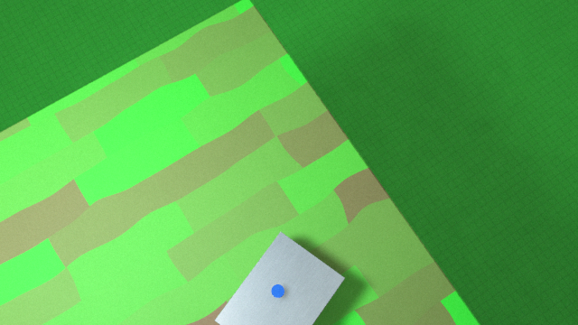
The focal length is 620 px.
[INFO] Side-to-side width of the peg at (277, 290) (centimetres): 1.4 cm
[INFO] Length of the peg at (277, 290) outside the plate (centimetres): 0.7 cm
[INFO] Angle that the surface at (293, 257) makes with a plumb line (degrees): 90 degrees
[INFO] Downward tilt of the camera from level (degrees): 72 degrees
